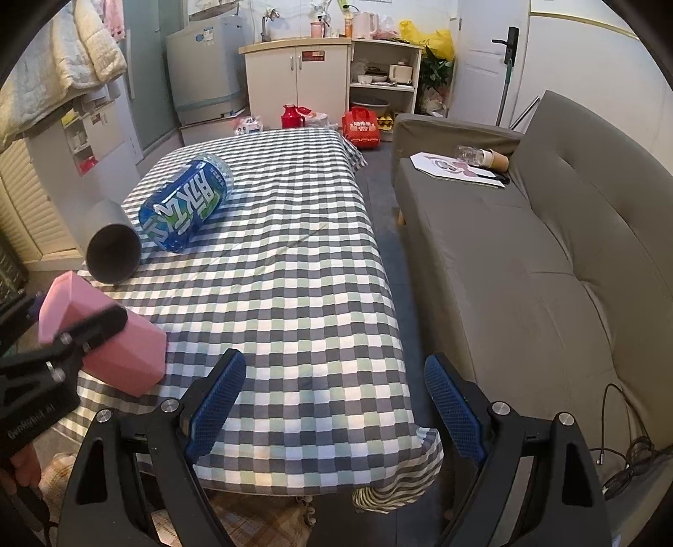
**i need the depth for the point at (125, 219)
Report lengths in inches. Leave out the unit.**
8.0

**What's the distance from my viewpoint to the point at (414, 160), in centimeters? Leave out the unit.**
82.1

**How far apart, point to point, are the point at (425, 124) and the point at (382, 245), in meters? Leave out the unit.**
0.503

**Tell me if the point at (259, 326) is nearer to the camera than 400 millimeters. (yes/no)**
Yes.

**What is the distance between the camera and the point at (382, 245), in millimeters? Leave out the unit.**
974

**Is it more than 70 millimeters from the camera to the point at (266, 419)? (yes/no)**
Yes.

